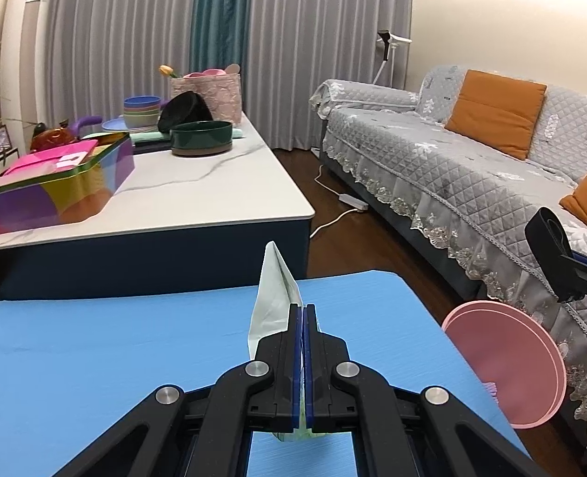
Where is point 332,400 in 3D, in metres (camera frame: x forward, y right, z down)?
(0.069, 0.010, 0.044)

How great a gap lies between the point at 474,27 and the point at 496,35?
0.212 metres

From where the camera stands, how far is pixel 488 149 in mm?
969

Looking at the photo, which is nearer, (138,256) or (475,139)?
(138,256)

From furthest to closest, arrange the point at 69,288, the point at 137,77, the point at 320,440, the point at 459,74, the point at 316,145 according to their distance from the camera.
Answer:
the point at 316,145 > the point at 137,77 > the point at 459,74 > the point at 69,288 > the point at 320,440

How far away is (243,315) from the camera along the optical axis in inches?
13.16

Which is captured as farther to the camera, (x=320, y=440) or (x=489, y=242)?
(x=489, y=242)

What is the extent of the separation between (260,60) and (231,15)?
1.403 ft

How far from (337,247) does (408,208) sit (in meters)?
0.295

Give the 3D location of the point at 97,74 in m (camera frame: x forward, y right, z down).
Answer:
(1.456, -1.429, -1.188)

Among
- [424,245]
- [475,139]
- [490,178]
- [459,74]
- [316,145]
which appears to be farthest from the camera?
[316,145]

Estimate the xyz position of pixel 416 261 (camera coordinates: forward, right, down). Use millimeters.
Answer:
(983, 449, 84)

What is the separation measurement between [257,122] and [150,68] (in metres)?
0.930

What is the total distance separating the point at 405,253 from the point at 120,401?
39.90 inches

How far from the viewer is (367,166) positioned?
1.208 metres

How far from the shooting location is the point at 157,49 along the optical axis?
1521 millimetres

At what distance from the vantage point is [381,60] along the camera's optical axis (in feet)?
6.114

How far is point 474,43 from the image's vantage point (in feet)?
3.951

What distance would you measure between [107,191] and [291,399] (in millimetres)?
419

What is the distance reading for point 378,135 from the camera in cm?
108.5

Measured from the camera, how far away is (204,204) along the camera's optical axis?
364 millimetres

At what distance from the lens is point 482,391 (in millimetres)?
235

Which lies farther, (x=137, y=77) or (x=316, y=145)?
(x=316, y=145)
